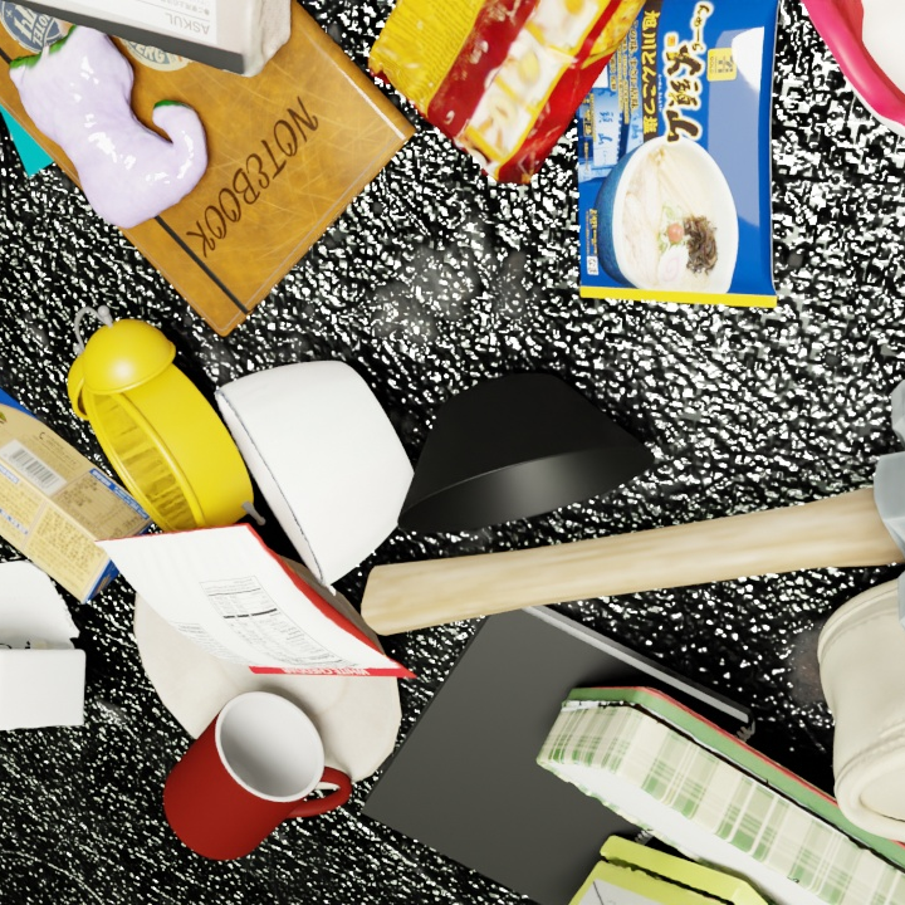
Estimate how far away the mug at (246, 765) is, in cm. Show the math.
Endpoints: (170, 827), (317, 730)
Actual size: about 11.0 cm
Apparent size = sqrt((317 - 170)^2 + (827 - 730)^2) = 176 px
Focal length: about 1150 px
Depth = focal length * actual size / apparent size = 1150 * 11.0 / 176 = 71.9 cm
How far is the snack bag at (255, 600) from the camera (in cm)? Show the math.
Endpoints: (99, 543), (412, 676)
Actual size: about 18.8 cm
Apparent size = sqrt((412 - 99)^2 + (676 - 543)^2) = 340 px
Depth = focal length * actual size / apparent size = 1150 * 18.8 / 340 = 63.6 cm
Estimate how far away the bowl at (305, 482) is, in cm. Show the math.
Endpoints: (254, 373), (357, 567)
Actual size: about 11.3 cm
Apparent size = sqrt((357 - 254)^2 + (567 - 373)^2) = 220 px
Depth = focal length * actual size / apparent size = 1150 * 11.3 / 220 = 59.1 cm
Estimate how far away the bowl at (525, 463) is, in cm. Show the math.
Endpoints: (398, 521), (654, 458)
Actual size: about 12.7 cm
Apparent size = sqrt((654 - 398)^2 + (521 - 458)^2) = 264 px
Depth = focal length * actual size / apparent size = 1150 * 12.7 / 264 = 55.3 cm
